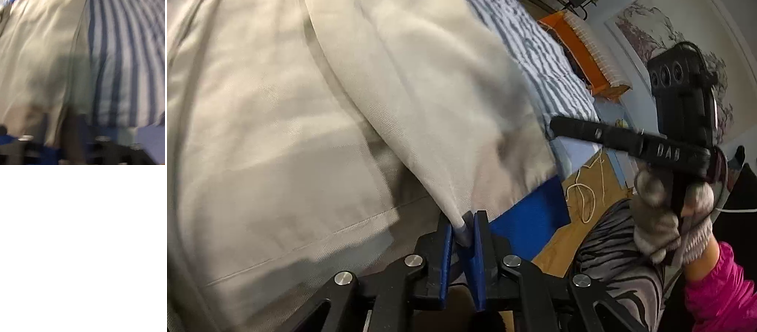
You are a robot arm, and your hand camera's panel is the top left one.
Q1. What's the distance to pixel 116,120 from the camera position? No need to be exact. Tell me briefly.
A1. About 13 cm.

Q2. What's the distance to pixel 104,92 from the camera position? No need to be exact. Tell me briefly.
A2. About 14 cm.

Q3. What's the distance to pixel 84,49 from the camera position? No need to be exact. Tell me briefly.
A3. About 17 cm.

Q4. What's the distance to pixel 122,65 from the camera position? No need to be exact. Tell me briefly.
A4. About 15 cm.

